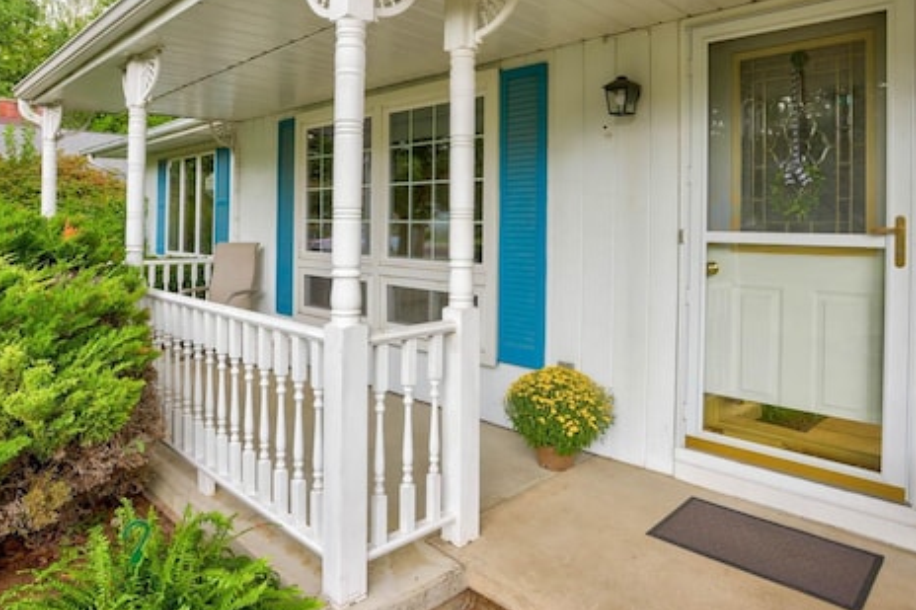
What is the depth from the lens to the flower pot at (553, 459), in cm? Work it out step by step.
Edges: (534, 451), (575, 462)
True size parallel to the image plane ≈ 21.3 cm
Size in pixels = √((575 - 534)² + (462 - 451)²) = 42 px
Focal length ≈ 610 px
Depth = focal length × true size / size in pixels = 610 × 21.3 / 42 = 309.4 cm
